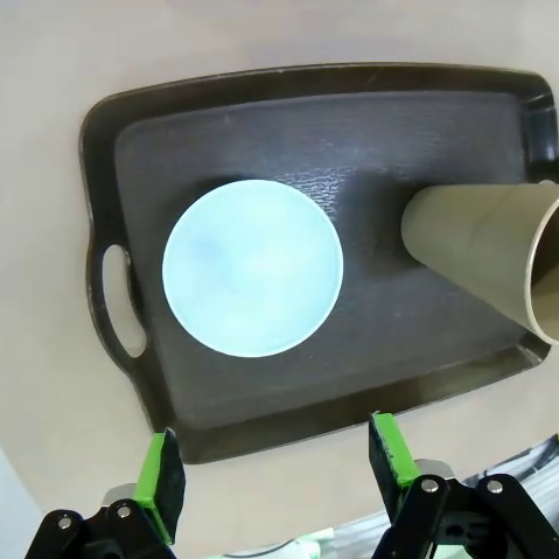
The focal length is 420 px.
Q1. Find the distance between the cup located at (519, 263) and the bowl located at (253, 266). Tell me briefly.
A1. Approximately 6.3 inches.

